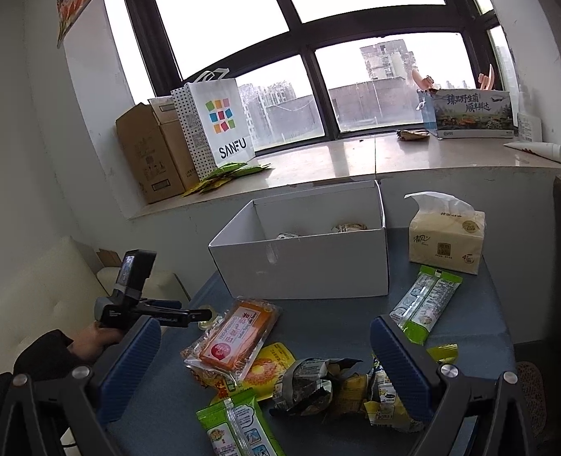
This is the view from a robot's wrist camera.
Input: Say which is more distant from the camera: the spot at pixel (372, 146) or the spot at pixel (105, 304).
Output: the spot at pixel (372, 146)
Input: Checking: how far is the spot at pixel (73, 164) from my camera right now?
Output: 33.8 in
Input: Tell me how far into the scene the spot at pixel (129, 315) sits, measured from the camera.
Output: 11.0 in
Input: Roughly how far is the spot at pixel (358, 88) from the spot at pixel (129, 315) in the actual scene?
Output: 42.0 in
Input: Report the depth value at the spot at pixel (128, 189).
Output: 35.5 in
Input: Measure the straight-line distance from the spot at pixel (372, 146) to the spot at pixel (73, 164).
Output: 49.1 in
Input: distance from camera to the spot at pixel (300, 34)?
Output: 32.4 in
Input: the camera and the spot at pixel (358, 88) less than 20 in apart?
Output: no
